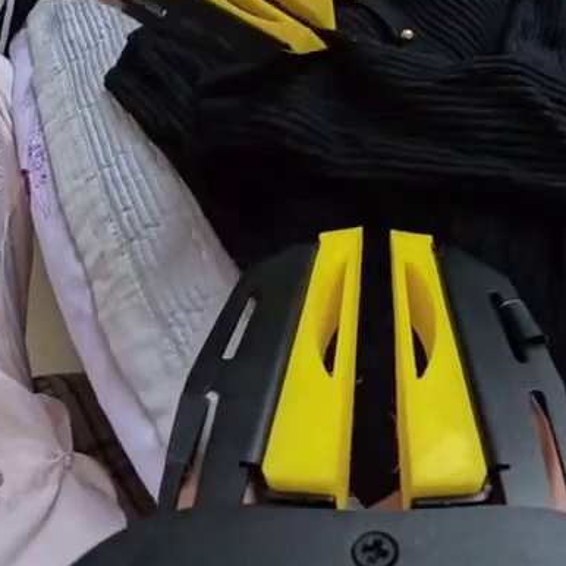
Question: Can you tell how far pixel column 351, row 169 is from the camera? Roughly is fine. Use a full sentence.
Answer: The camera is separated from pixel column 351, row 169 by 0.19 meters.

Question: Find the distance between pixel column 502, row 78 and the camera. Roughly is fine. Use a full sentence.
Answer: Pixel column 502, row 78 is at a depth of 0.17 meters.

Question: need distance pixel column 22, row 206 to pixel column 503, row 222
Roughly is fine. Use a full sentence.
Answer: Pixel column 22, row 206 and pixel column 503, row 222 are 0.40 meters apart.

